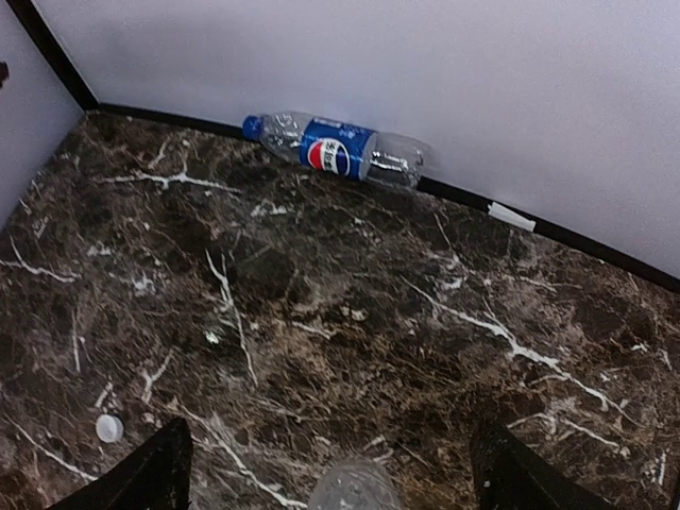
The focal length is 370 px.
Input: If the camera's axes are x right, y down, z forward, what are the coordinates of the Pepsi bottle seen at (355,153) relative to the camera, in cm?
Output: 2.8, -11.3, 39.3
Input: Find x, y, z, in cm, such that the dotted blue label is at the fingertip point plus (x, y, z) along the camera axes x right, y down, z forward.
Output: 0.5, -17.6, 30.7
